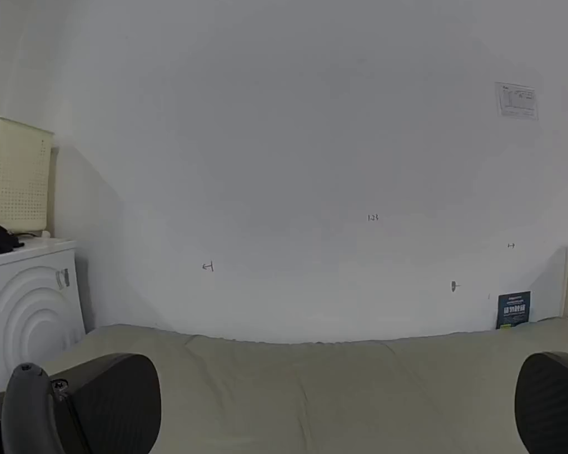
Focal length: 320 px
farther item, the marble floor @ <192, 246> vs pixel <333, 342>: Not found.
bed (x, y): <354, 427>
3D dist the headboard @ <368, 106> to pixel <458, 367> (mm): Not visible.
